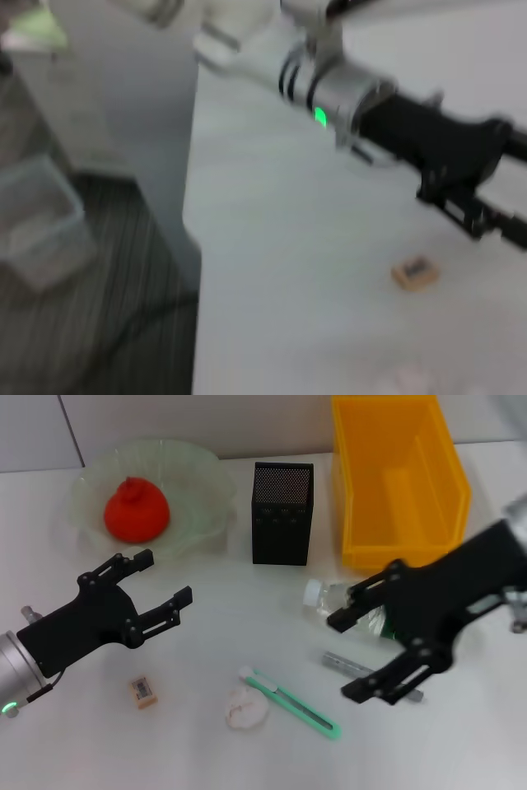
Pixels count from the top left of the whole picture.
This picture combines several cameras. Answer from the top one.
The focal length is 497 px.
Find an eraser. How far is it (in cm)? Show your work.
Pixel: (414, 274)
Opposite edges: (396, 282), (435, 267)
Size in the image = √((435 − 396)² + (282 − 267)²) = 42 px
Real size ≈ 3.4 cm
Depth = focal length × real size ÷ size in the image = 497 × 3.4 ÷ 42 = 40.2 cm
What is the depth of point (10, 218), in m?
1.635
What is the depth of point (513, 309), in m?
0.389
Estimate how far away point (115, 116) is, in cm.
91.8
